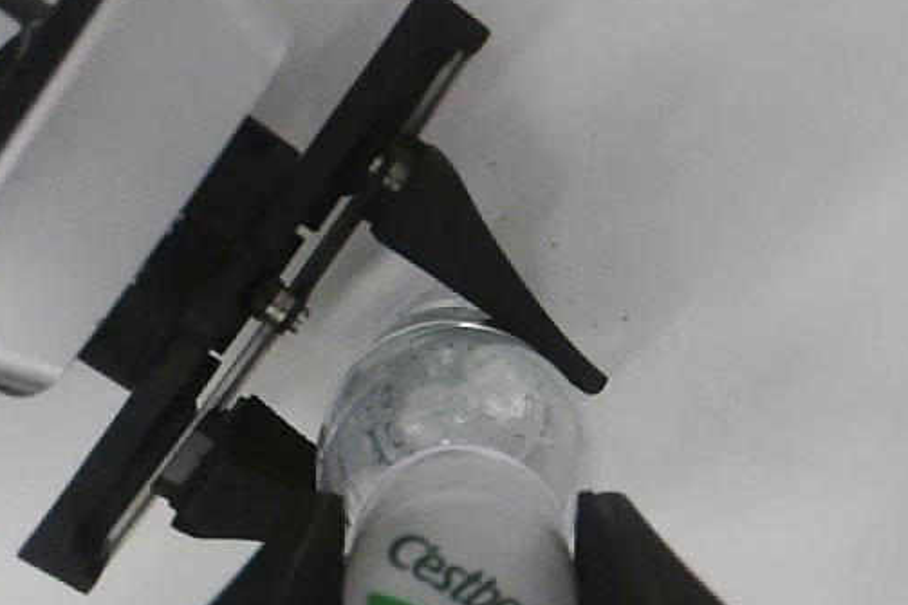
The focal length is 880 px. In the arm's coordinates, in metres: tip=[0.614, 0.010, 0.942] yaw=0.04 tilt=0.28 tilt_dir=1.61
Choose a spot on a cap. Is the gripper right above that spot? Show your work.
Cap: at (459, 598)
Spot straight below the gripper: (463, 560)
Gap right in the image ≈ -0.001 m
Gap up in the image ≈ -0.001 m
Image right, in the arm's axes = (cos(yaw), sin(yaw)) = (cos(0.04), sin(0.04)) = (0.999, 0.040)
Image up, in the arm's axes = (-sin(yaw), cos(yaw)) = (-0.040, 0.999)
Move = gap right × image right + gap up × image up = -0.001 × (0.999, 0.040) + (-0.001) × (-0.040, 0.999) = (-0.001, -0.001) m
Goal = tip + move = (0.614, 0.010) + (-0.001, -0.001) = (0.613, 0.009) m
Distance to move = √((-0.001)² + (-0.001)²) = 0.001 m
Lined up (within 0.02 m)? 0.001 < 0.02, so yes
